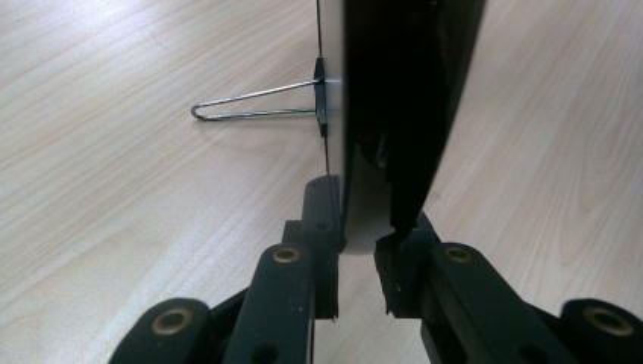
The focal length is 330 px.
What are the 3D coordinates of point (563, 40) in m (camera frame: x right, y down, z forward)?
(0.208, -0.123, 0.281)

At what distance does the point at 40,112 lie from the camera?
0.172m

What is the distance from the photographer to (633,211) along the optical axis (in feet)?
0.701

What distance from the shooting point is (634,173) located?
228 millimetres

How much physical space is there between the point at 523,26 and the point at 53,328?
37.3 centimetres

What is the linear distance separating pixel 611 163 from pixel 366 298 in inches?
8.11

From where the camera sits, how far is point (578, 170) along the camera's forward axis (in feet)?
0.724

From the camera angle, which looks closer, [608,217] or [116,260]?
[116,260]

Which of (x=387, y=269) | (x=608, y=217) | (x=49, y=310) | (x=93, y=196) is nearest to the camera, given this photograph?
(x=387, y=269)

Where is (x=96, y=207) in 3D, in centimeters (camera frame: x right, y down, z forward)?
(-10.8, 1.2, 15.7)

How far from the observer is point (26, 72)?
0.180 meters

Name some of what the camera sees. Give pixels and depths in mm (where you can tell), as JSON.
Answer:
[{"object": "wire stand", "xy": [254, 103]}, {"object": "tray", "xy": [402, 114], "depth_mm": 47}]

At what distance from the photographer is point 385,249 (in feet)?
0.258

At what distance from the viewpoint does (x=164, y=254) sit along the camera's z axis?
0.154 meters

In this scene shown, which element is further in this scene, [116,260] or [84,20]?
[84,20]

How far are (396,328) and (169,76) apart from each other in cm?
18.8

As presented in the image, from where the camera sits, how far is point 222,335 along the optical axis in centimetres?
6.4

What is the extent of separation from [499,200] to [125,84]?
0.231 metres
